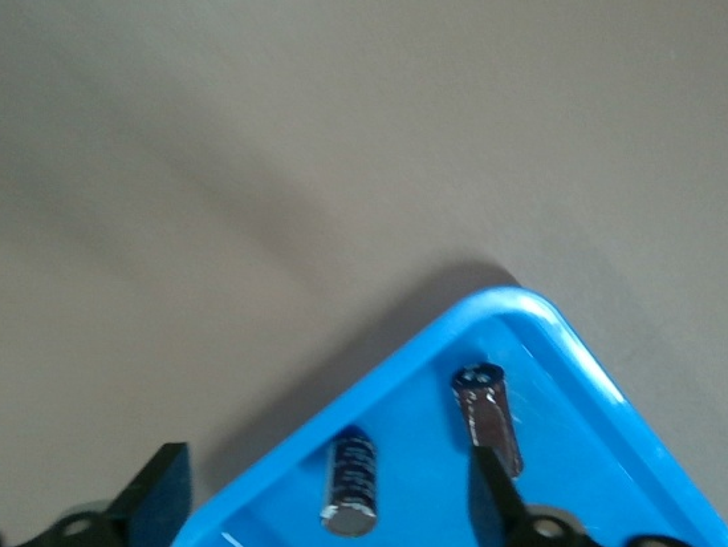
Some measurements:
- the spot at (423, 442) observed depth: 11.9 in.
- the spot at (683, 48) observed depth: 10.3 in.
- the spot at (35, 495) observed depth: 12.0 in.
- the spot at (690, 506) observed depth: 11.1 in.
